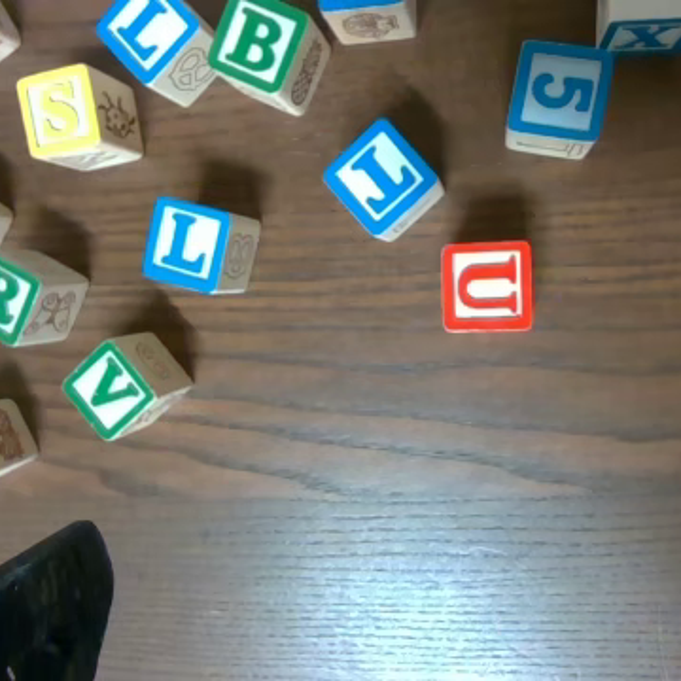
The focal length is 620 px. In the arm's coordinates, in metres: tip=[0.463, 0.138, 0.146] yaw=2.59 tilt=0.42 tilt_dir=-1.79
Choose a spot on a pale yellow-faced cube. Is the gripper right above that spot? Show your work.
Pale yellow-faced cube: pixel (76, 103)
Going straight down, the gripper lands at: (461, 413)
Gap right in the picture ≈ -0.140 m
Gap up in the picture ≈ 0.117 m
Picture right, in the arm's axes = (cos(yaw), sin(yaw)) = (cos(2.59), sin(2.59)) = (-0.852, 0.524)
Picture up, in the arm's axes = (-sin(yaw), cos(yaw)) = (-0.524, -0.852)
Move = gap right × picture right + gap up × picture up = -0.140 × (-0.852, 0.524) + 0.117 × (-0.524, -0.852) = (0.058, -0.173) m
Goal = tip + move = (0.463, 0.138) + (0.058, -0.173) = (0.521, -0.035) m
Length of the move = √(0.058² + (-0.173)²) = 0.182 m
Lined up (within 0.02 m)? 0.182 ≥ 0.02, so no
